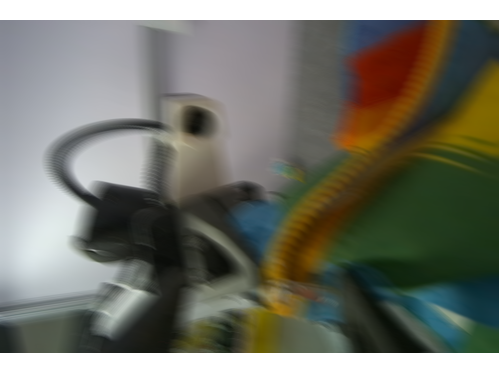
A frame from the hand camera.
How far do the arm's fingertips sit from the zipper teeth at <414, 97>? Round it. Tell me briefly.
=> 9 centimetres away.
